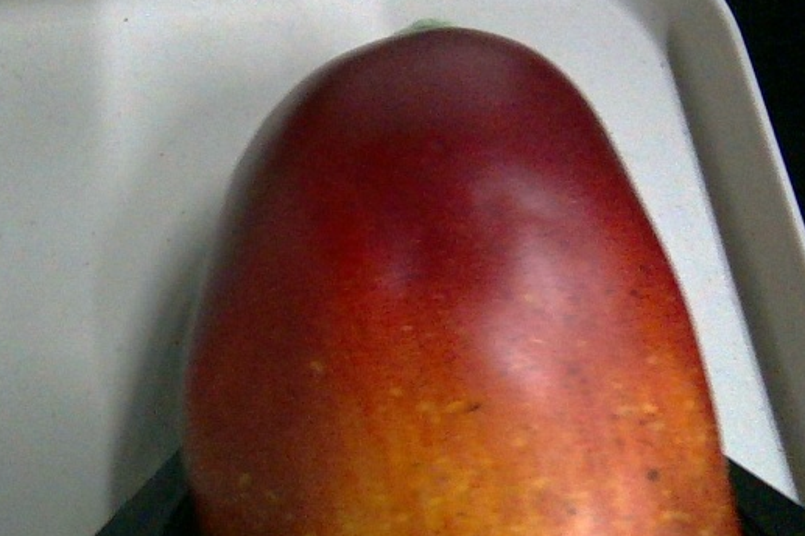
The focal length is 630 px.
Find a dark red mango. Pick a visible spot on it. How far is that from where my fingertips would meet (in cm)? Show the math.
Where the fingertips would meet: at (425, 418), depth ~ 10.0 cm
Dark red mango: at (452, 427), depth ~ 5.8 cm
Ahead = object depth - fingertip depth = 5.8 - 10.0 = -4.2 cm
Right of the fingertips ~ -0.1 cm
Down from the fingertips ~ -0.9 cm
Straight-line distance = sqrt(ahead**2 + right**2 + down**2) = sqrt((-4.2)**2 + (-0.1)**2 + (-0.9)**2) = 4.3 cm
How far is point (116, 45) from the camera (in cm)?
11.9
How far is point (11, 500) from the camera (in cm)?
9.9
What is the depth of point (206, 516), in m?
0.069
